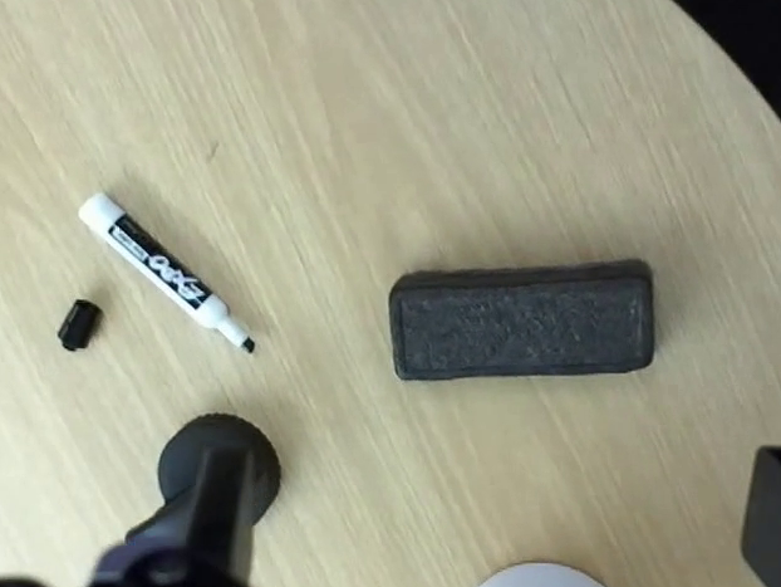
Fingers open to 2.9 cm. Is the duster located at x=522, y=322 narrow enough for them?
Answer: No.
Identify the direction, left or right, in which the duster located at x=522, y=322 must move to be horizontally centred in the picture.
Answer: Left.
